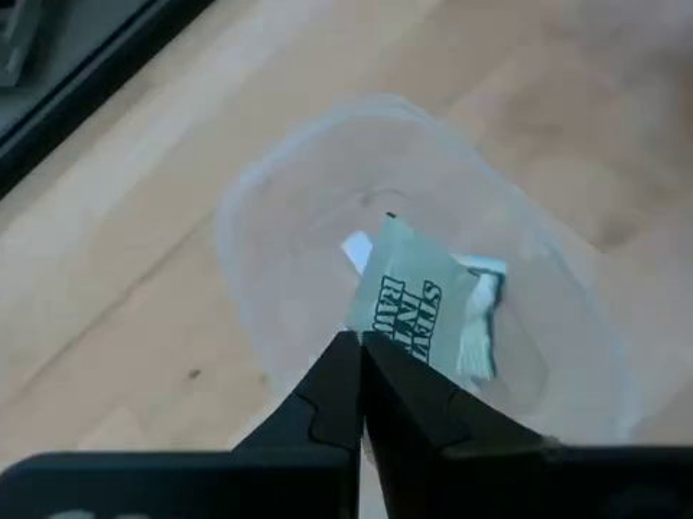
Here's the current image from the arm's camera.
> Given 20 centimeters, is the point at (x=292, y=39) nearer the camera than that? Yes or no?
No.
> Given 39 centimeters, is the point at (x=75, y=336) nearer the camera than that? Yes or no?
Yes.
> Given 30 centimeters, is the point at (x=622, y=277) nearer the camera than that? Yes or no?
Yes.
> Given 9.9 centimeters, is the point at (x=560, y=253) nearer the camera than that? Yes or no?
No.
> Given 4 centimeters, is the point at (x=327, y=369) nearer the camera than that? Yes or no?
No.
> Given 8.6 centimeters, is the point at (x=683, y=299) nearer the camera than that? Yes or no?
No.
